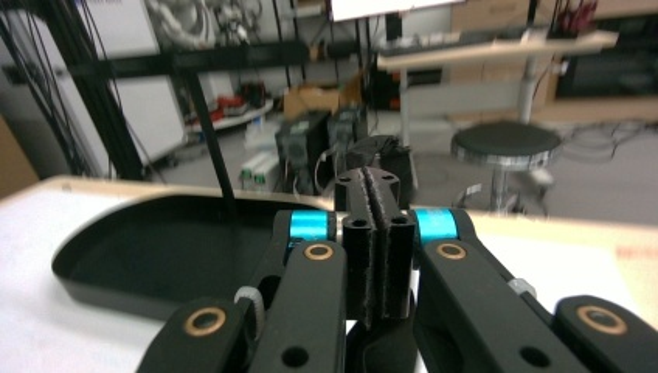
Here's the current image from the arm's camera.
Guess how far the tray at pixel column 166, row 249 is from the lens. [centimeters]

37 centimeters.

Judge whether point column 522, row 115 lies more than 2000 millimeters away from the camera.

No.

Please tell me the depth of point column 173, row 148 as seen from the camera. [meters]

2.37 meters.

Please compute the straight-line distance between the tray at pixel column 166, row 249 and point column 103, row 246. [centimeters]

9 centimeters.

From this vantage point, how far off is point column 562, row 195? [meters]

1.51 meters.

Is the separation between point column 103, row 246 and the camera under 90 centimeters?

Yes.

